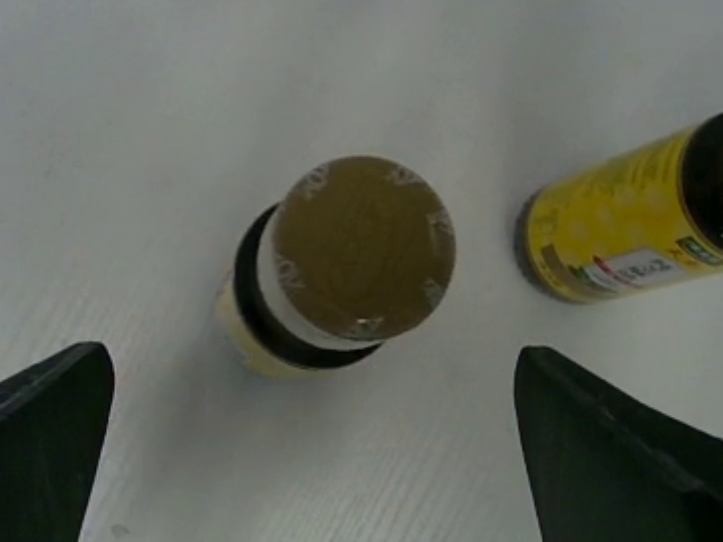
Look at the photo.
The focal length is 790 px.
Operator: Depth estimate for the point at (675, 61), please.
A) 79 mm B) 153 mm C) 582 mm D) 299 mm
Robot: D
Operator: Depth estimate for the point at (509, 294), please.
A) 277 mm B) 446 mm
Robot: A
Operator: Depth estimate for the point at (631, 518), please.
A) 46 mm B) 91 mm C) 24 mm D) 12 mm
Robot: B
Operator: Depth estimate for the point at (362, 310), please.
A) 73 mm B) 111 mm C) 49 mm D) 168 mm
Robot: B
